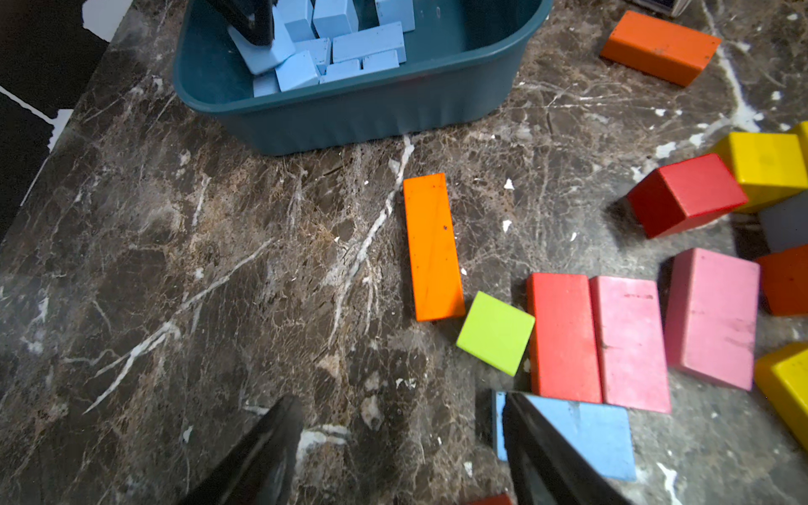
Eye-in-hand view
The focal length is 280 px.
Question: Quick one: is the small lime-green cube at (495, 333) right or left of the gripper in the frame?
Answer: right

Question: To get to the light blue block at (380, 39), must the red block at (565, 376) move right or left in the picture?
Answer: left

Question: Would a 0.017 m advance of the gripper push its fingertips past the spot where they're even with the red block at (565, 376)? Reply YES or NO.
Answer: NO

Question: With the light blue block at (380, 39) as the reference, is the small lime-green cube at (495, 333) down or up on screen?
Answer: down

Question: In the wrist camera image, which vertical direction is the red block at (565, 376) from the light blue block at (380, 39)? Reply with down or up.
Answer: down

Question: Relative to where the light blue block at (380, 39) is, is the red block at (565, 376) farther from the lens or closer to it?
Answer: closer

